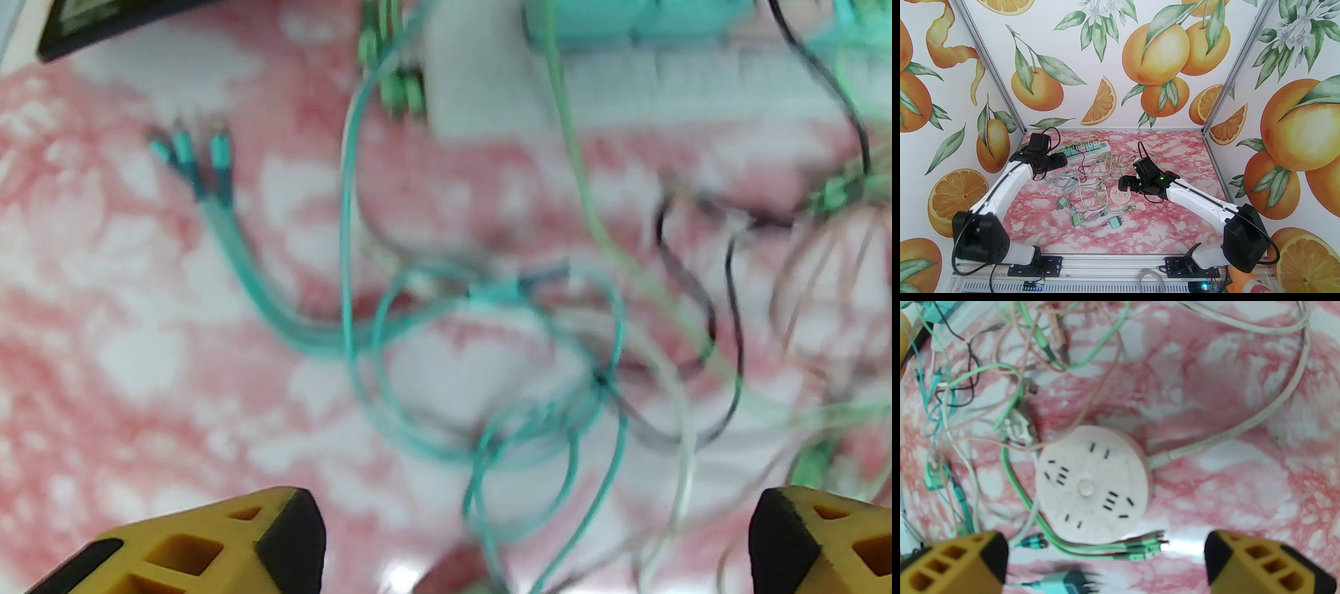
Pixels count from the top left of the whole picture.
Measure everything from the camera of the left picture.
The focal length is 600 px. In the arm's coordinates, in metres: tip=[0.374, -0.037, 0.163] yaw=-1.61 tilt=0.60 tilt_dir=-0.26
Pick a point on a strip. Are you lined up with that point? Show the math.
Strip: pixel (692, 79)
Spot straight below the gripper: (447, 379)
Gap right in the picture ≈ 0.101 m
Gap up in the picture ≈ 0.127 m
Picture right, in the arm's axes = (cos(yaw), sin(yaw)) = (cos(-1.61), sin(-1.61)) = (-0.039, -0.999)
Picture up, in the arm's axes = (-sin(yaw), cos(yaw)) = (0.999, -0.039)
Move = gap right · picture right + gap up · picture up = 0.101 · (-0.039, -0.999) + 0.127 · (0.999, -0.039) = (0.123, -0.106) m
New position = tip + move = (0.374, -0.037) + (0.123, -0.106) = (0.497, -0.143) m
Length of the move = √(0.123² + (-0.106)²) = 0.162 m
Lined up (within 0.02 m)? 0.162 ≥ 0.02, so no
